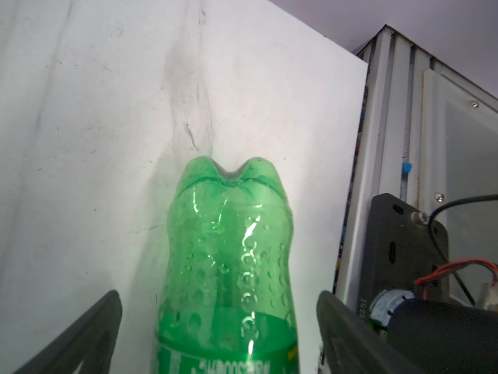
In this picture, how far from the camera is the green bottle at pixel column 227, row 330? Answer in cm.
Around 6.9 cm
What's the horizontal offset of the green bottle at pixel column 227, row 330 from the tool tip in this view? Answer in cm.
Right 0.3 cm
